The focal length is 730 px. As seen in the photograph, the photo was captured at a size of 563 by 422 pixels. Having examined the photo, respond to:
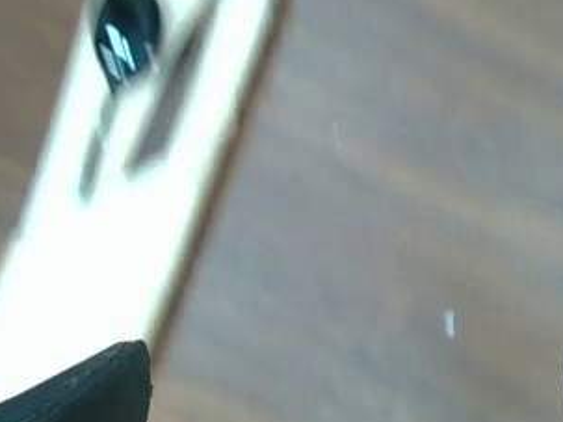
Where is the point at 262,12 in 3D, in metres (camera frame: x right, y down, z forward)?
(-0.008, -0.094, 0.357)

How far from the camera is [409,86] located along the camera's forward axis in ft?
1.140

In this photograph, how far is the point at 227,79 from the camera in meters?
0.357

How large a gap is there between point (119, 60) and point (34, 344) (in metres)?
0.146

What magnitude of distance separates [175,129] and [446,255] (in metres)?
0.144

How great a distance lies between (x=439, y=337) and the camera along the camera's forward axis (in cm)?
33.5

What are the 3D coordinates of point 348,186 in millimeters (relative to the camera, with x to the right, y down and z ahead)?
(33, -11, 353)

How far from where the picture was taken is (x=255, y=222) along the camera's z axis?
1.201 feet

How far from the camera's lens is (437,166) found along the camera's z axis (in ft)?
1.118

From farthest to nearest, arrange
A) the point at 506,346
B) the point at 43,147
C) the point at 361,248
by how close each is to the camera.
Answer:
the point at 43,147, the point at 361,248, the point at 506,346

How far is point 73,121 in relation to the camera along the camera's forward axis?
0.384 m

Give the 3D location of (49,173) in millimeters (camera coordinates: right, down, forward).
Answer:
(-116, -18, 385)

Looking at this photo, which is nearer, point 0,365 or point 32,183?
point 0,365

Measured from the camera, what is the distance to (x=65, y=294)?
0.370 m

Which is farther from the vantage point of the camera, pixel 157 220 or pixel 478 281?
pixel 157 220

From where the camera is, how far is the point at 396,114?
0.349m

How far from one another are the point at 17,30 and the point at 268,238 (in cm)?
18.0

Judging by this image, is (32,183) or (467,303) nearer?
(467,303)

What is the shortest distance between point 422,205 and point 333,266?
0.052 m

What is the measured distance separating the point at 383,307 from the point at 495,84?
0.116 meters

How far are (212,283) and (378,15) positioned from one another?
153 millimetres

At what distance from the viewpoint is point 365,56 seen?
355 mm

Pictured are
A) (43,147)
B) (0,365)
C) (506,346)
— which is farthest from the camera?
(43,147)
